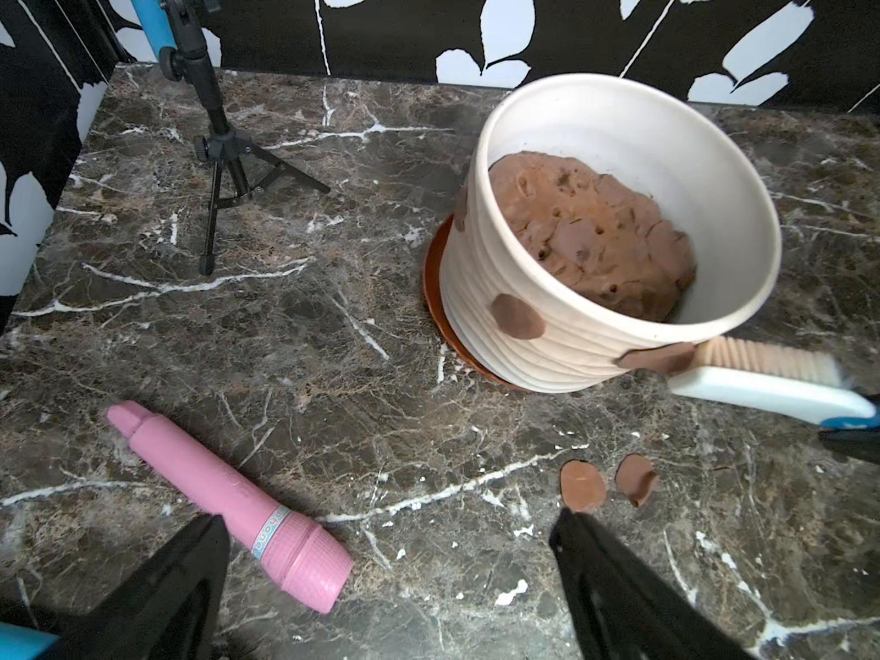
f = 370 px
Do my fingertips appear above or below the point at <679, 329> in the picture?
The fingertips appear below the point at <679, 329> in the picture.
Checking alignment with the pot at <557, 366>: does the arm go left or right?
Should be right.
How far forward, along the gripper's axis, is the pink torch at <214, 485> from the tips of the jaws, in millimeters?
Close to 138 mm.
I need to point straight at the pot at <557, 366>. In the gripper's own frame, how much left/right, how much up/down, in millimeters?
Move the gripper 118 mm right and 58 mm down.
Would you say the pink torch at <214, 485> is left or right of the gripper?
The answer is left.
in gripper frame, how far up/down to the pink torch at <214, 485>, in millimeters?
It's 147 mm down in the gripper's frame.
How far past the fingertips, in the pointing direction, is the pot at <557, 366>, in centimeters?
15.8 cm in the pointing direction.
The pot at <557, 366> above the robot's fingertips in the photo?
Yes.
